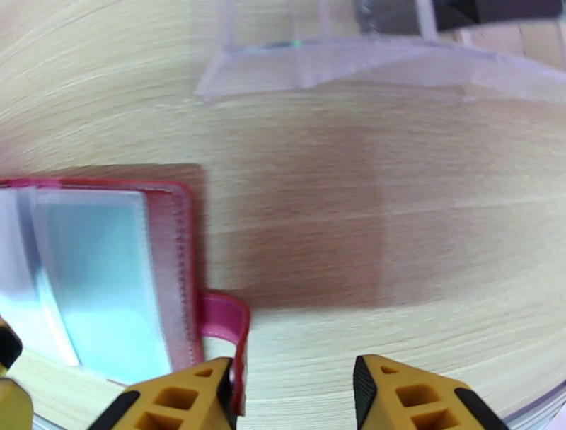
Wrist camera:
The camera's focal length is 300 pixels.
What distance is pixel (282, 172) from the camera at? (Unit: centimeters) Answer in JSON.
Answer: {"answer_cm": 9.4}
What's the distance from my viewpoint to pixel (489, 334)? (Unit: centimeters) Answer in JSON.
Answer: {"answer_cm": 12.3}
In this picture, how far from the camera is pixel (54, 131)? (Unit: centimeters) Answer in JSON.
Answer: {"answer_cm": 8.3}
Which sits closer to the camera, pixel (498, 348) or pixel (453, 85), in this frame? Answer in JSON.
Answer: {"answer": "pixel (453, 85)"}
